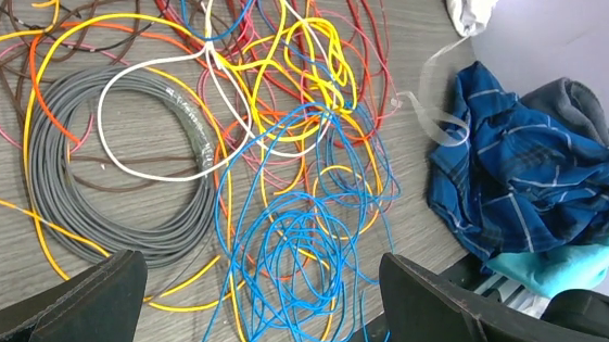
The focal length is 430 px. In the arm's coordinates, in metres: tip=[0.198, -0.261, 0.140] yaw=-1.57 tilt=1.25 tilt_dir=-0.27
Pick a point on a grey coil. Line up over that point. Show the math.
Grey coil: pixel (59, 199)
Spot straight below the gripper: (122, 291)
Error right in the image: about -0.042 m
Error up in the image: about 0.043 m
Image right, in the arm's axes = (cos(yaw), sin(yaw)) = (cos(-1.57), sin(-1.57)) = (0.001, -1.000)
Image up, in the arm's axes = (-sin(yaw), cos(yaw)) = (1.000, 0.001)
Move = error right * image right + error up * image up = -0.042 * (0.001, -1.000) + 0.043 * (1.000, 0.001) = (0.043, 0.042) m
Goal = tip + move = (0.198, -0.261) + (0.043, 0.042) = (0.241, -0.219) m
Length of the move = sqrt(0.043^2 + 0.042^2) = 0.060 m
Already lined up (within 0.02 m)? 0.060 >= 0.02, so no
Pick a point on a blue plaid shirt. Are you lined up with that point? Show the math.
Blue plaid shirt: pixel (529, 186)
Spot straight below the gripper: (122, 291)
Error right in the image: about 0.423 m
Error up in the image: about 0.136 m
Image right, in the arm's axes = (cos(yaw), sin(yaw)) = (cos(-1.57), sin(-1.57)) = (0.001, -1.000)
Image up, in the arm's axes = (-sin(yaw), cos(yaw)) = (1.000, 0.001)
Move = error right * image right + error up * image up = 0.423 * (0.001, -1.000) + 0.136 * (1.000, 0.001) = (0.136, -0.423) m
Goal = tip + move = (0.198, -0.261) + (0.136, -0.423) = (0.334, -0.684) m
Length of the move = sqrt(0.136^2 + (-0.423)^2) = 0.444 m
Lined up (within 0.02 m)? 0.444 >= 0.02, so no
